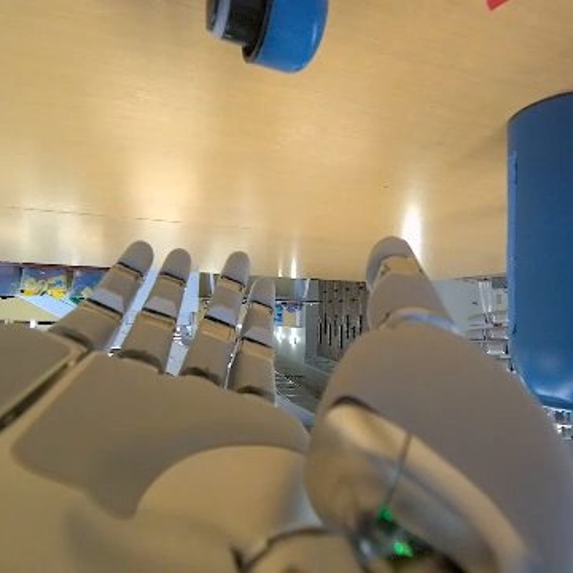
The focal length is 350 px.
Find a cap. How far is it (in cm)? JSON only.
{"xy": [265, 31], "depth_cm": 15.6}
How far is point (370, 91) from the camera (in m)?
0.251
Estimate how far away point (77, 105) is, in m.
0.282
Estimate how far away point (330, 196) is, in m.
0.469
